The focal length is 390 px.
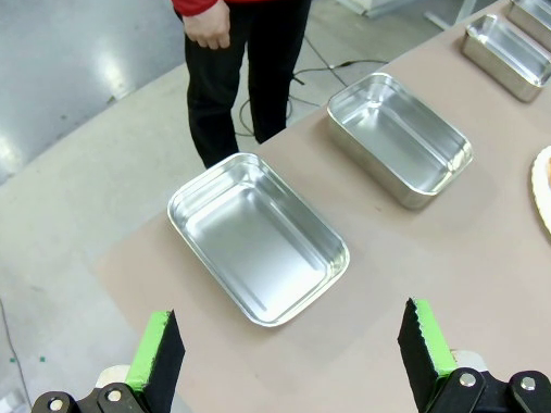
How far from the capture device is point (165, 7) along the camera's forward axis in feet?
6.831

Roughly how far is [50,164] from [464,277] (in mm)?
1678

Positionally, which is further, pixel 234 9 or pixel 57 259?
pixel 57 259

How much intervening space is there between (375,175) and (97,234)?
123.6cm

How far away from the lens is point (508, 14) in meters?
0.735

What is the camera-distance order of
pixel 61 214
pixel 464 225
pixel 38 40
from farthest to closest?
pixel 38 40, pixel 61 214, pixel 464 225

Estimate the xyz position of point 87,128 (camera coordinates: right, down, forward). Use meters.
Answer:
(-0.860, -0.360, 1.649)

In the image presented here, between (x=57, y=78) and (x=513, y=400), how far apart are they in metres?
2.228

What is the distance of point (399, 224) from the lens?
48.1 cm

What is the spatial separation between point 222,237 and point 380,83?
12.15 inches

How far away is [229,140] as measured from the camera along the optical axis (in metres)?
1.301

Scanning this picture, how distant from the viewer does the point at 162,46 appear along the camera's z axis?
1.910m

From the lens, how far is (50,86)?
5.815 ft

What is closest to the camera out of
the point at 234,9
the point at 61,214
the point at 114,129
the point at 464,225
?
the point at 464,225

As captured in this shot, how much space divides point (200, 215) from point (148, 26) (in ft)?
6.374

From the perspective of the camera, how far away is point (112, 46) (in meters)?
1.915

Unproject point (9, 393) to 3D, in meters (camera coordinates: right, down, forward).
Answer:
(-0.952, 0.675, 1.074)

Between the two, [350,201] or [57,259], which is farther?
[57,259]

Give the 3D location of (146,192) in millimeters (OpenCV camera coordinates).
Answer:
(-511, -55, 1505)

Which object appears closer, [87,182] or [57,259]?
[57,259]

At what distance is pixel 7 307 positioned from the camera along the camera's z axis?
1.245 m

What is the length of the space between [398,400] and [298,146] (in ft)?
1.128

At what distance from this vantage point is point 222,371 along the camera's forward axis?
39.0 cm
